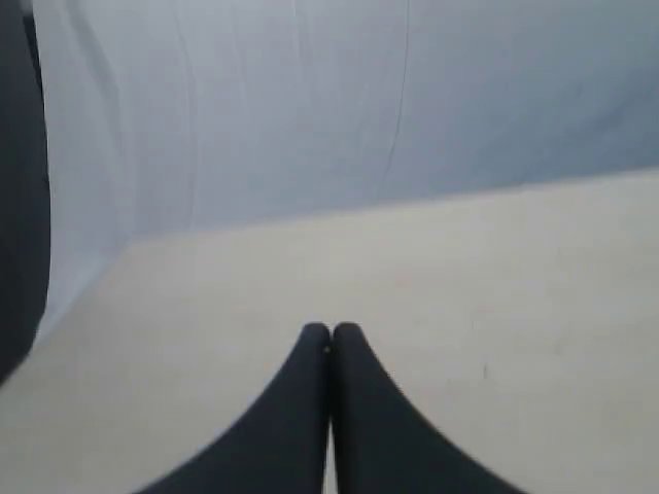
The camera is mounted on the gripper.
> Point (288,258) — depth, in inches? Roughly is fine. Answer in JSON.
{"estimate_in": 25}
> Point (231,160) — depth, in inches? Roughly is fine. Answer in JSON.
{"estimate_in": 32}
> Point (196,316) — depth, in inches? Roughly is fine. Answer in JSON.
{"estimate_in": 22}
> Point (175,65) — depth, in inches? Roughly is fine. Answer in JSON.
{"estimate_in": 29}
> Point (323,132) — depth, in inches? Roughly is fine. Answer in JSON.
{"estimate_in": 32}
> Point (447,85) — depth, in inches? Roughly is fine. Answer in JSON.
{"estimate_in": 30}
